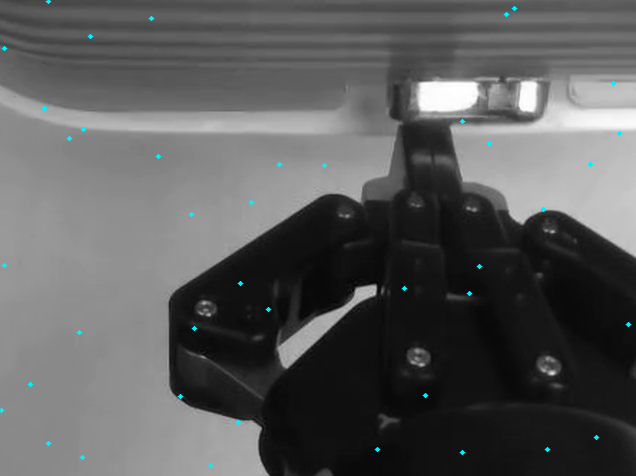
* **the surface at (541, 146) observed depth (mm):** 422
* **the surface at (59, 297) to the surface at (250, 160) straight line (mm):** 123
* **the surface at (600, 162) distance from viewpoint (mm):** 425
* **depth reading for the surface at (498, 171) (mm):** 426
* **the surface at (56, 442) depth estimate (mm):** 471
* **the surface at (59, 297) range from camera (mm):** 445
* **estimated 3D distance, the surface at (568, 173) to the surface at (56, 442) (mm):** 304
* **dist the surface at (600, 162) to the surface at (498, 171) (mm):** 48
